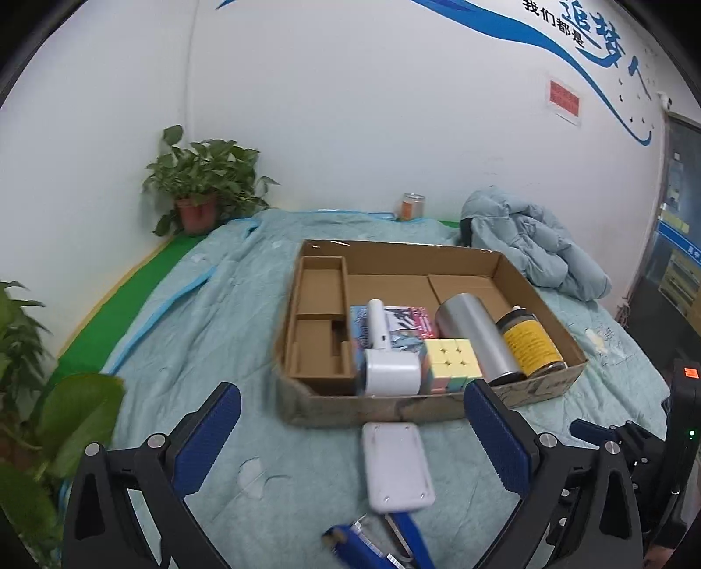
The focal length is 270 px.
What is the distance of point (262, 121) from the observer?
0.786 m

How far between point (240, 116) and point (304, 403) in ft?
3.297

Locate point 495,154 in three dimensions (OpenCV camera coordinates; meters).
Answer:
(0.621, -0.638, 0.903)

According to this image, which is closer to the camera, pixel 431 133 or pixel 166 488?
pixel 166 488

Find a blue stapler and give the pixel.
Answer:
[377,542]

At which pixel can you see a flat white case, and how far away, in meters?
[396,463], 0.243 meters

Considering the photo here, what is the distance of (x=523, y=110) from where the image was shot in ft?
2.532

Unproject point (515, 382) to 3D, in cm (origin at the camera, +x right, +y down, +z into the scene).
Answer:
(20.2, 9.7, 27.5)

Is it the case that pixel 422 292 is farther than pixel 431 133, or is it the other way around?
pixel 431 133

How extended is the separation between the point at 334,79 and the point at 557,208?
1233mm

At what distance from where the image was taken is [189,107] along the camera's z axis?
690 millimetres

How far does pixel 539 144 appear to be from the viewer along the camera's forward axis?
0.860 meters

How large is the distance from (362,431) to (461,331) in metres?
0.183

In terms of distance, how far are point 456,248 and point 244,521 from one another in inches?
23.83

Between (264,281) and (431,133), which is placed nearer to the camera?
(264,281)

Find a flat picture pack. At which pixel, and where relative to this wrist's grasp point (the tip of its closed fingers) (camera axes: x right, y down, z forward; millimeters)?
[405, 322], offset (85, -5, 276)

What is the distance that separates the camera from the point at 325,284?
0.457 metres

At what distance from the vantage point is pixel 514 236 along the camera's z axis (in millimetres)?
608

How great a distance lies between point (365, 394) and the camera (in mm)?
263

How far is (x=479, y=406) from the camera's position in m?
0.087
